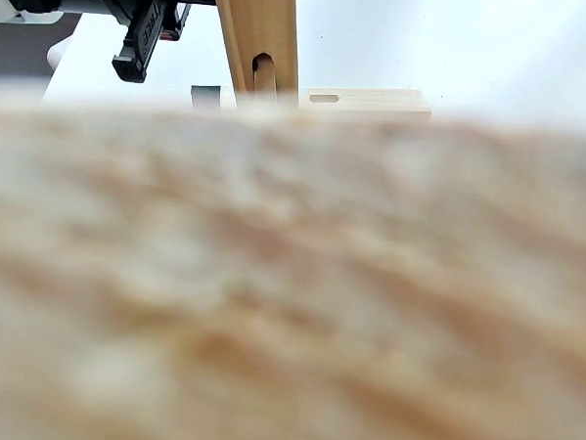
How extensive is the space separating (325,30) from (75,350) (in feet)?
1.32

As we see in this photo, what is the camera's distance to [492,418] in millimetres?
64

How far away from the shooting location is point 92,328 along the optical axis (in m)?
0.07

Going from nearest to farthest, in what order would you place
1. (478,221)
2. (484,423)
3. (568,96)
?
(484,423) → (478,221) → (568,96)

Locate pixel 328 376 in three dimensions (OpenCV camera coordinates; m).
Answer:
(0.007, 0.032, 0.060)

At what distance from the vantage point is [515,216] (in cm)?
13.2

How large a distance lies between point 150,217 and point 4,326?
0.05 m

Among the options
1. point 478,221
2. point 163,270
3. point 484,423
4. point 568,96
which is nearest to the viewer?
point 484,423

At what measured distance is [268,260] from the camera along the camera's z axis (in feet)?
0.27

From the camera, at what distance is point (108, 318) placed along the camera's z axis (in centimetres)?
6.8

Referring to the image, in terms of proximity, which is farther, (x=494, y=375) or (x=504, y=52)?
(x=504, y=52)

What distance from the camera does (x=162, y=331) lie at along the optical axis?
2.57 inches

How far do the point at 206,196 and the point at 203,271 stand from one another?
1.17 inches

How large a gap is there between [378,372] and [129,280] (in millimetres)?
74

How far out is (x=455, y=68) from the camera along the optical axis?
0.36 metres

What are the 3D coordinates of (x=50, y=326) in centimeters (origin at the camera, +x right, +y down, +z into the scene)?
(-5.5, 2.4, 6.4)

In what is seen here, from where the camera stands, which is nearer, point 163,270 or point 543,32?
point 163,270

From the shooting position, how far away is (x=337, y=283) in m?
0.08

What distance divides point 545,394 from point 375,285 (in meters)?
0.05

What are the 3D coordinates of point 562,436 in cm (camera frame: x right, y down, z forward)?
(6.3, 5.1, 6.8)

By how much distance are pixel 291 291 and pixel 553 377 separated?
69mm

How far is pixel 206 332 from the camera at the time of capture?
64mm

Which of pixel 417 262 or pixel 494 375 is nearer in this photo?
pixel 494 375
